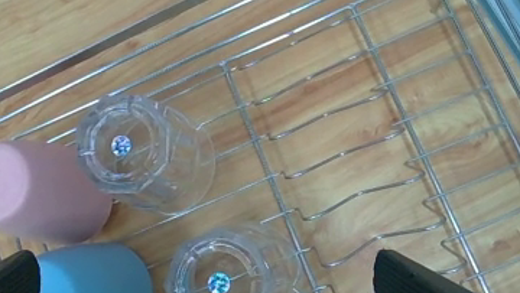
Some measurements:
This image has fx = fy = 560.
To make more packing room between the gripper and the pink cup, which direction should the pink cup be pushed, as seen from the camera, left or right?
=> left
Should someone behind the camera, looking the same way, grab the pink cup with their right or left hand to avoid reaching across their body?
=> left
